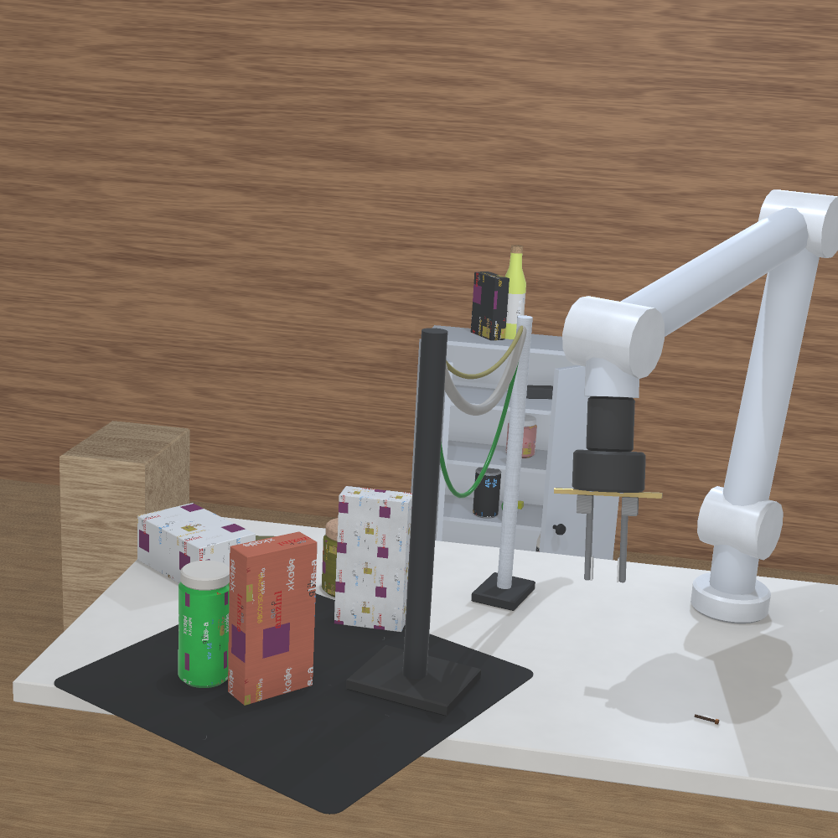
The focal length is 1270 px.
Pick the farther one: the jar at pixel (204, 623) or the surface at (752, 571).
I think the surface at (752, 571).

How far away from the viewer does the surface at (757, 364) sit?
Roughly 1.71 m from the viewpoint.

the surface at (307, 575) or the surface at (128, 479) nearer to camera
That would be the surface at (307, 575).

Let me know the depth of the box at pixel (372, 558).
Roughly 1.64 m from the viewpoint.

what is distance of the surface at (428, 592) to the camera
Looks like 1.48 m.

